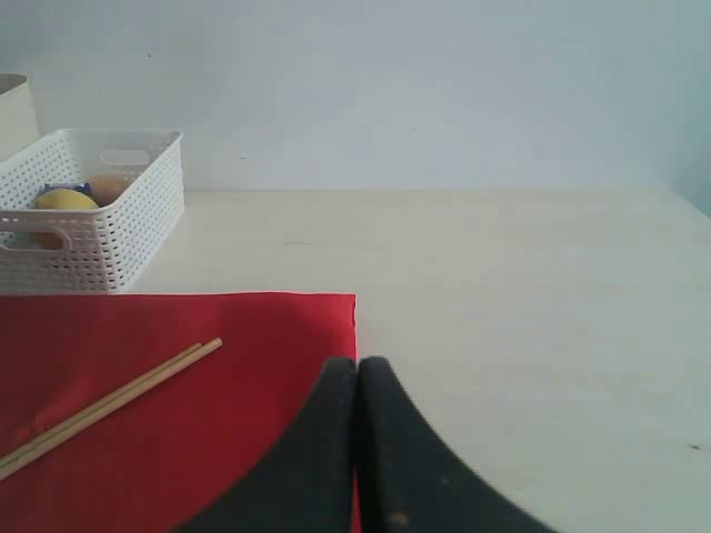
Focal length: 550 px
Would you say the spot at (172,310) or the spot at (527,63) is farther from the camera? The spot at (527,63)
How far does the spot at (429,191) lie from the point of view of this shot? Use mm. 704 mm
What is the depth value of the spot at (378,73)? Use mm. 624 mm
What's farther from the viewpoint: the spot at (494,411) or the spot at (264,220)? The spot at (264,220)
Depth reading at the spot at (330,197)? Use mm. 686 mm
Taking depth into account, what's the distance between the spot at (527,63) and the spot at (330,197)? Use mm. 274 mm
